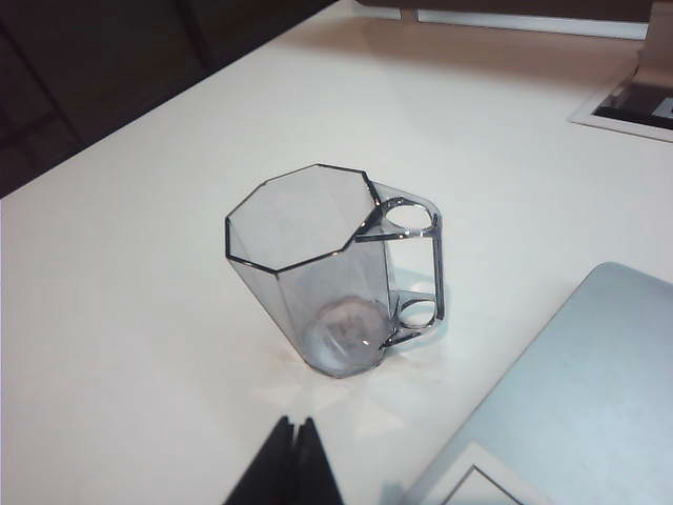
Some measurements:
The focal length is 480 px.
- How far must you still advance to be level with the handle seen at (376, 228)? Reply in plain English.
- Only counting the approach direction, the handle seen at (376, 228) is forward of the fingertip plane by 12.9 centimetres.
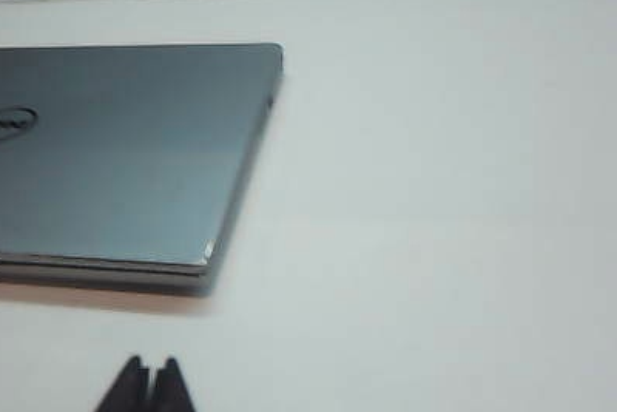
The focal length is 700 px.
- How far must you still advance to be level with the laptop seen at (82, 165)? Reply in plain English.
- Only counting the approach direction, the laptop seen at (82, 165) is forward of the fingertip plane by 25.6 centimetres.
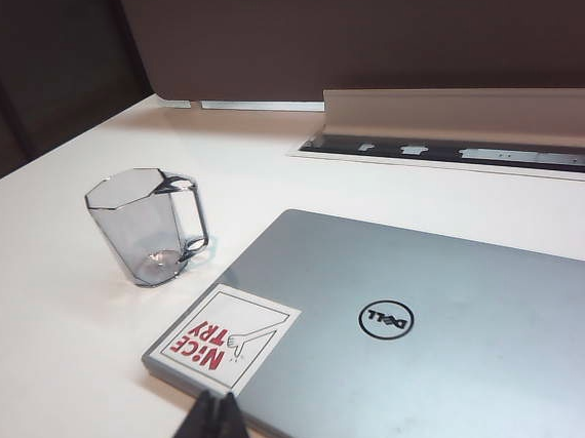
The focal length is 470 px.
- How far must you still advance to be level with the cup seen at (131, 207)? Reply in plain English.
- Only counting the approach direction, the cup seen at (131, 207) is forward of the fingertip plane by 30.8 centimetres.
